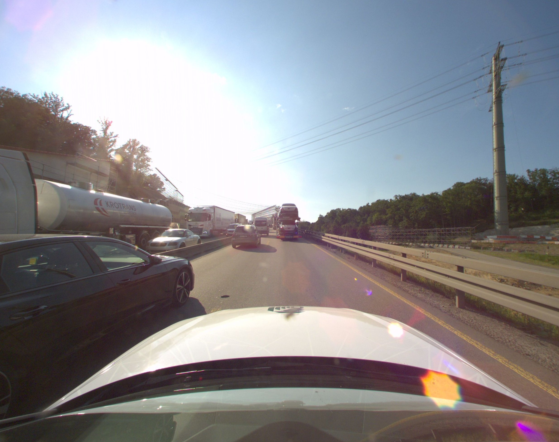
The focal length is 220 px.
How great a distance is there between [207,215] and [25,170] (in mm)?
18282

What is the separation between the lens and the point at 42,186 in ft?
28.4

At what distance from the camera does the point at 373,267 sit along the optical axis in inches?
312

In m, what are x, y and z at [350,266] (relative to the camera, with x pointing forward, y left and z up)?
(8.01, -2.63, -1.64)

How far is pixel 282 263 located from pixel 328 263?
1851 millimetres

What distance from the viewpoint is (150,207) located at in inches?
588

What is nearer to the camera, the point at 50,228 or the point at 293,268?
the point at 293,268

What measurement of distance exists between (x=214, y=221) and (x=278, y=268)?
2192cm

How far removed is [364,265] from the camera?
822 centimetres

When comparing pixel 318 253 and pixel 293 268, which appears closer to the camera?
pixel 293 268

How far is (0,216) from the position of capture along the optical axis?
21.9 feet

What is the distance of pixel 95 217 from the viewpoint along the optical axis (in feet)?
33.8

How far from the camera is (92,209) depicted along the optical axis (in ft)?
33.3

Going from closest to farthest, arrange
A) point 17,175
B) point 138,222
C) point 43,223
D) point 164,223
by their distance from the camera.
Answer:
point 17,175 < point 43,223 < point 138,222 < point 164,223

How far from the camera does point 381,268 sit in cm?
785

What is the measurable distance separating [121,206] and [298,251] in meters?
10.1

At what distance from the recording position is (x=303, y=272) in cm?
698

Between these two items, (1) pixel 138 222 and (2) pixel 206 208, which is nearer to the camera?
(1) pixel 138 222

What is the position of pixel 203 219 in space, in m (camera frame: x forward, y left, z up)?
(25.18, 8.68, 0.20)

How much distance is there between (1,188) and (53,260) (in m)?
7.78

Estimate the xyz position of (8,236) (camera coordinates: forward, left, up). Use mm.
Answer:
(2104, 2550, -139)

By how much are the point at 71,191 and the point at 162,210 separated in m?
7.03

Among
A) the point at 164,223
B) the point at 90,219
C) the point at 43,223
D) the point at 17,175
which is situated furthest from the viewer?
the point at 164,223
